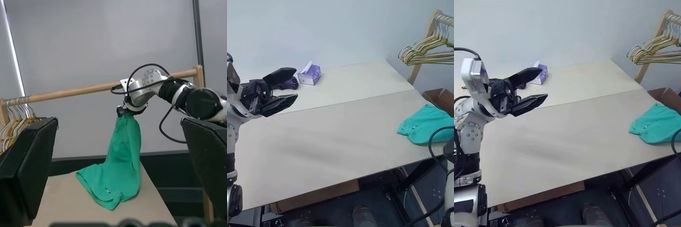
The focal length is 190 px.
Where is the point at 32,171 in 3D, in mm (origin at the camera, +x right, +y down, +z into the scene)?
(-30, 21, 66)

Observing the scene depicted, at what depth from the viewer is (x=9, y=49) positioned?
1272 millimetres

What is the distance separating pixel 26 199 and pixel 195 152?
7.8cm

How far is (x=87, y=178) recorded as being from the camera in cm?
61.9

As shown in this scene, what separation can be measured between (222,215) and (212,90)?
0.347 metres

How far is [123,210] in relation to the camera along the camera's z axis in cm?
45.5

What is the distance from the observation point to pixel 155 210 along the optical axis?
0.440 meters

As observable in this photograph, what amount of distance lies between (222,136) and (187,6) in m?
1.309

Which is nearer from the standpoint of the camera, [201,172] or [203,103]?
[201,172]

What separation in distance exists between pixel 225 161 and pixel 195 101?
1.106ft

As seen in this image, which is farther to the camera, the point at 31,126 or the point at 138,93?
the point at 138,93

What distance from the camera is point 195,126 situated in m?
0.094

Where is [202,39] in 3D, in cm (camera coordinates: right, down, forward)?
(52.6, -43.6, 112.5)

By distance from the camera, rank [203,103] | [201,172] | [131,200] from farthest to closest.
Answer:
[131,200], [203,103], [201,172]

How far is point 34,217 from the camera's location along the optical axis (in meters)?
0.070

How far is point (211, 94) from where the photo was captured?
1.201 ft

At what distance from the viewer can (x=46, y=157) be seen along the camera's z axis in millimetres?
80

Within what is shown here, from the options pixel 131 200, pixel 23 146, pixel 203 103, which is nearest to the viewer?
pixel 23 146

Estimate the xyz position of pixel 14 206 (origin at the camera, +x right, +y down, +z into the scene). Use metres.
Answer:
(-0.034, 0.032, 0.062)

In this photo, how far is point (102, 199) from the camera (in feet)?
1.650

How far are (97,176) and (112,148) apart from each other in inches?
4.67

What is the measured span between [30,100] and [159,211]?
58.8cm

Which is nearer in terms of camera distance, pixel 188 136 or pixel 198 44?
pixel 188 136
